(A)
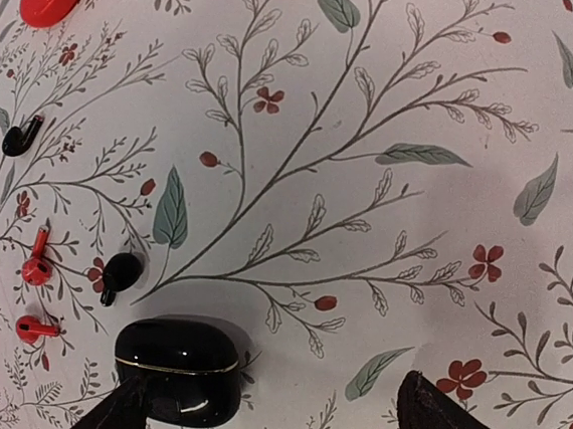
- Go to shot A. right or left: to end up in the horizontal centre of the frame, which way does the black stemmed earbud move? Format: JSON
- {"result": "right"}
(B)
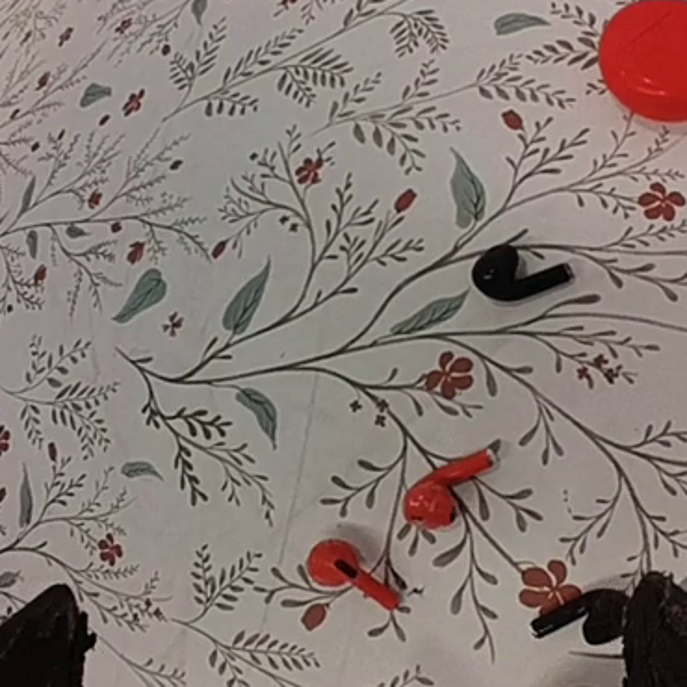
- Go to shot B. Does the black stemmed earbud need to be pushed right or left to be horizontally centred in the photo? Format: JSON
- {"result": "left"}
